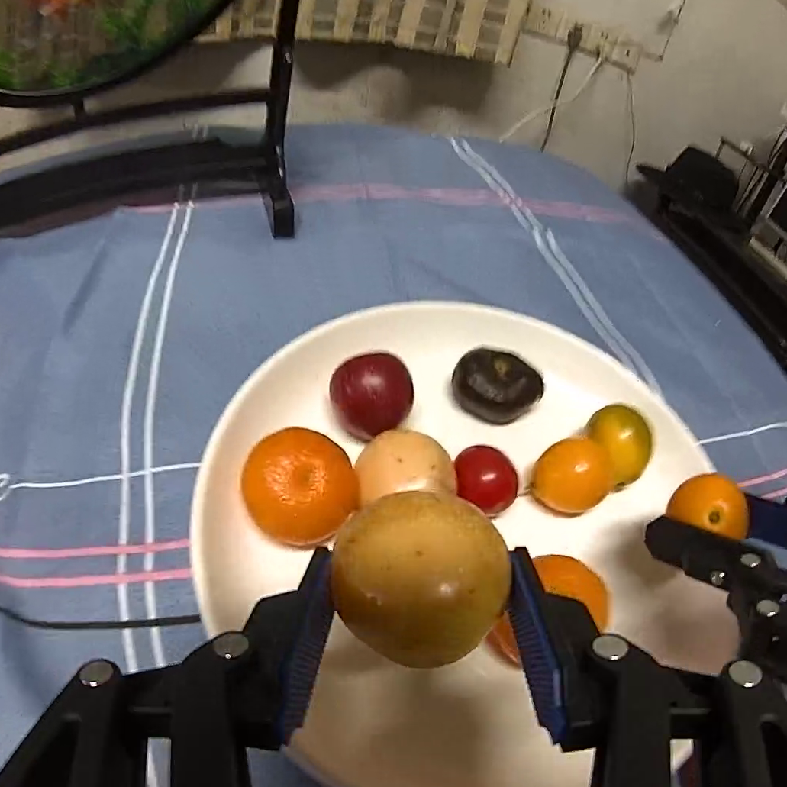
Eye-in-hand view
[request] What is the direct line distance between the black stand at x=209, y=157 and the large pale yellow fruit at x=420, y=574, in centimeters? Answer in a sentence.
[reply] The 3D distance between the black stand at x=209, y=157 and the large pale yellow fruit at x=420, y=574 comes to 38.3 cm.
